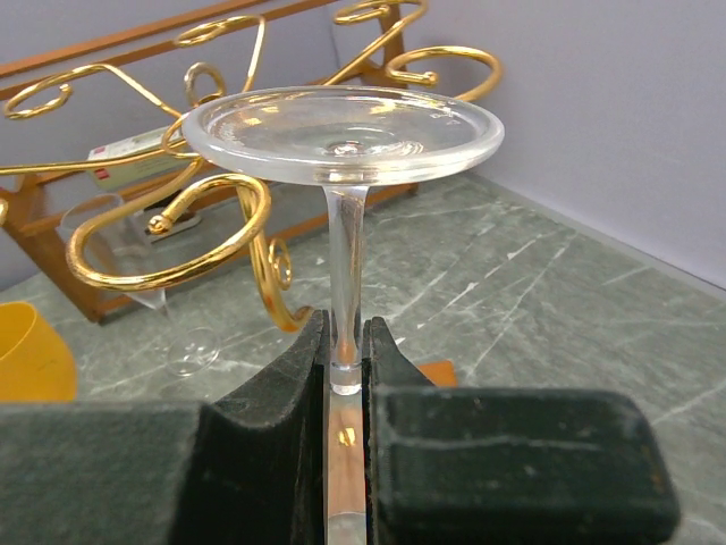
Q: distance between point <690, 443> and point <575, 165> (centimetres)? About 33.8 centimetres
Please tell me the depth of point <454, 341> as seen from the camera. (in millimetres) About 484 millimetres
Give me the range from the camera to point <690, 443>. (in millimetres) About 371 millimetres
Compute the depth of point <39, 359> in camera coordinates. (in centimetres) About 36.6 centimetres
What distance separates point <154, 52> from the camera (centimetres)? About 43.5 centimetres
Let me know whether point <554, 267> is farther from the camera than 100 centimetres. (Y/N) N
